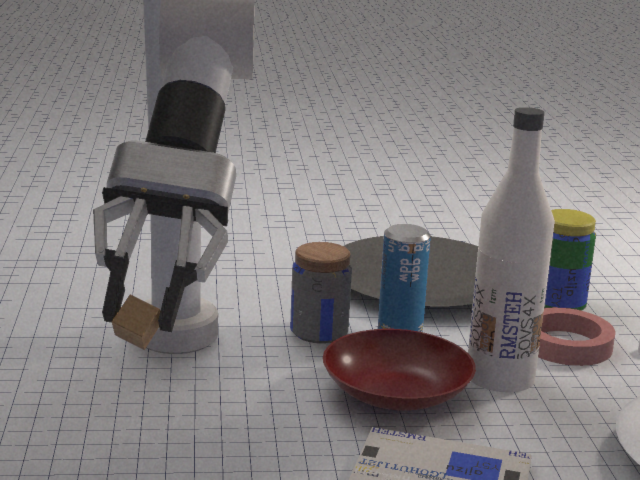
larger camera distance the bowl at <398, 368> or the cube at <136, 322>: bowl
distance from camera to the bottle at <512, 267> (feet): 3.8
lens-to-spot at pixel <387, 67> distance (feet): 9.1
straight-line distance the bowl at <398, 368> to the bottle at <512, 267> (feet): 0.6
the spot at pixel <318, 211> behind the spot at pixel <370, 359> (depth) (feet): 1.6
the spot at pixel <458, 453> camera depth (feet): 3.5
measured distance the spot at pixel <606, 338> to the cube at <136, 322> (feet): 2.1
